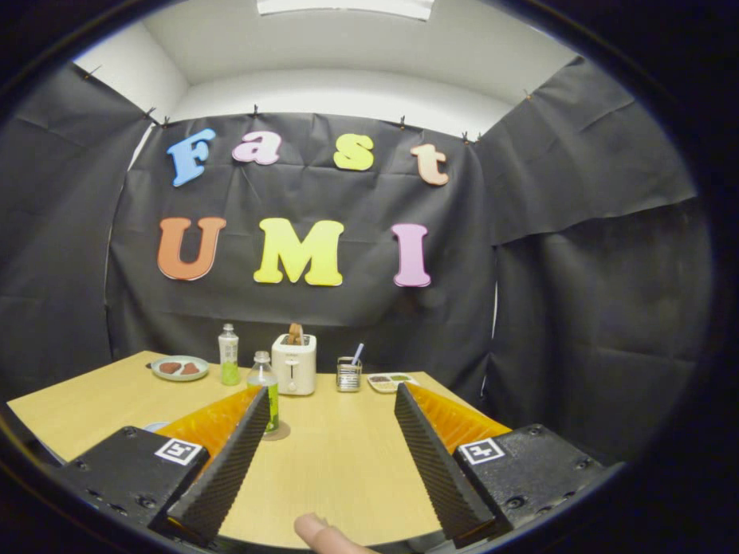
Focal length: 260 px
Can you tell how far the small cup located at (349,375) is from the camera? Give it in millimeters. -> 741 millimeters
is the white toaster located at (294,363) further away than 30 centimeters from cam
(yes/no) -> yes
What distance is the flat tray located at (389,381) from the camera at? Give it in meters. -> 0.794 meters
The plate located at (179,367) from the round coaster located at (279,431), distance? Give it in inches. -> 18.0 inches
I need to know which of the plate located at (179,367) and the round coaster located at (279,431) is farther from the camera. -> the plate
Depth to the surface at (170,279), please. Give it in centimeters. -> 80.3 centimeters
